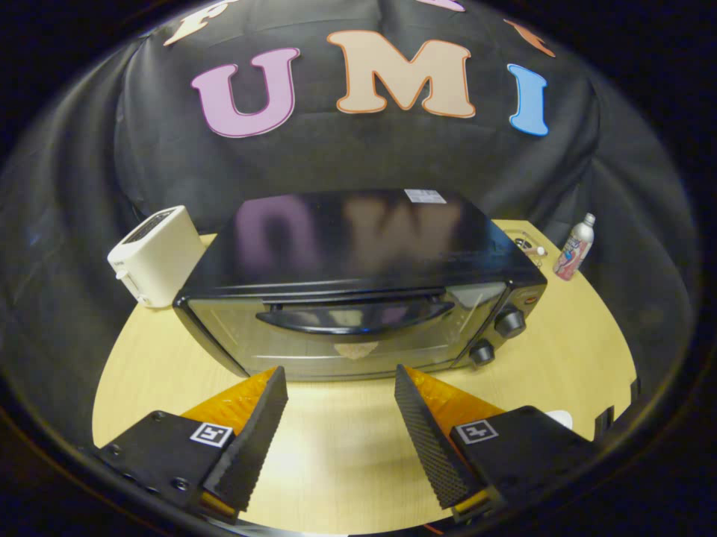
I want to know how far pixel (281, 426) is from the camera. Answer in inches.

Pixel (281, 426) sits about 9.3 in away.

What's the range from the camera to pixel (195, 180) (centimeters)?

Around 55.5 cm.

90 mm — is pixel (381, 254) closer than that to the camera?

No.

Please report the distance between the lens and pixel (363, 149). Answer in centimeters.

Estimated at 55.2 cm.

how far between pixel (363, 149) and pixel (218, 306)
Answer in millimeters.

Roughly 553 mm in a straight line.

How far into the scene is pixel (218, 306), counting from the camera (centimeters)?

Close to 16.9 cm.

